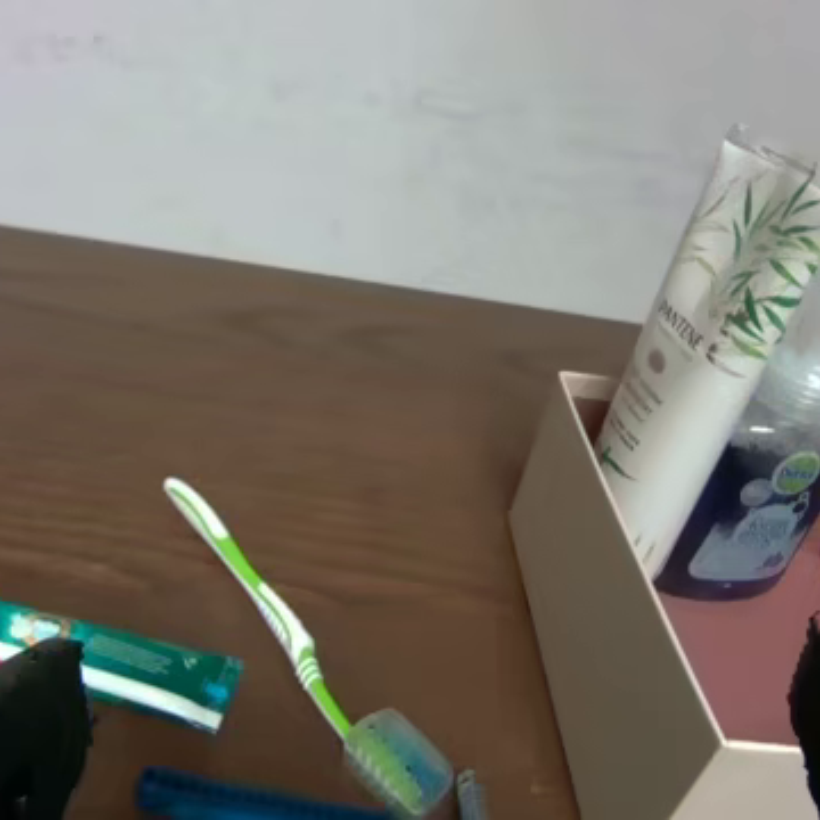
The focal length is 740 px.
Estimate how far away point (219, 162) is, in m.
0.550
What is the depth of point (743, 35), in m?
0.537
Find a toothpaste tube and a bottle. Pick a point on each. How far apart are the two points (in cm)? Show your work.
Toothpaste tube: at (156, 675), depth ≈ 25.9 cm
Bottle: at (773, 206), depth ≈ 25.2 cm
Difference in the image plane ≈ 26.9 cm
Depth difference = 25.9 - 25.2 = 0.7 cm
Total distance = √(difference in the image plane² + depth difference²) = √(26.9² + 0.7²) = 26.9 cm
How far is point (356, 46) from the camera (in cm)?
51.5
